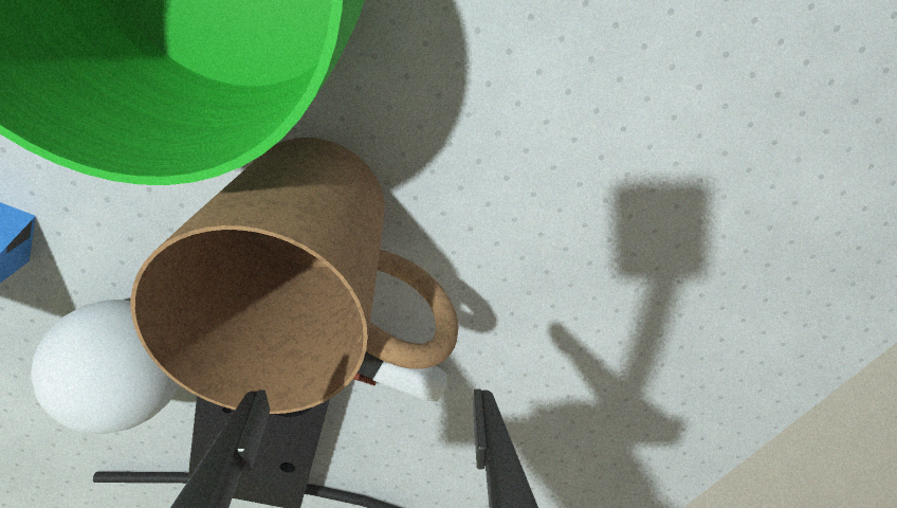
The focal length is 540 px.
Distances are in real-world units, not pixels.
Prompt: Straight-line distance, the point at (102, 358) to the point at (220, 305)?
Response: 7.0 centimeters.

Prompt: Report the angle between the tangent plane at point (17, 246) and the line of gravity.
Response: 0 degrees.

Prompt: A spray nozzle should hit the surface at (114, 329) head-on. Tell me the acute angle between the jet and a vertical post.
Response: 76 degrees.

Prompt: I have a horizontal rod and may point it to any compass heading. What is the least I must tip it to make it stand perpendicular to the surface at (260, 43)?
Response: 90 degrees.

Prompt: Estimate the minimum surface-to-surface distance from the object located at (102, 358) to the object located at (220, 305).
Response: 5.9 centimeters.

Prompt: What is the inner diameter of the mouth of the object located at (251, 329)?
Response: 7.5 centimeters.

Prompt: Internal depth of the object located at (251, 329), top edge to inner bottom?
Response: 9.7 centimeters.

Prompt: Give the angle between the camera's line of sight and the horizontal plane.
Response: 61 degrees.

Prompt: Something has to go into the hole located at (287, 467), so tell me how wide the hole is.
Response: 0.9 centimeters.

